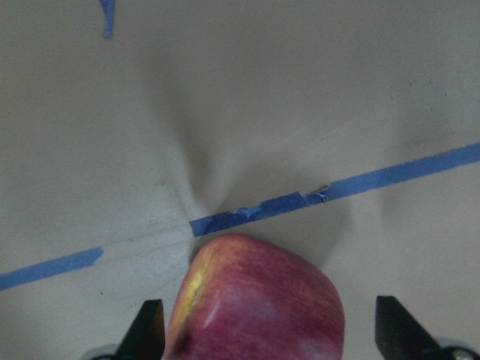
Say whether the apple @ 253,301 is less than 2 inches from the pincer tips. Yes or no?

Yes

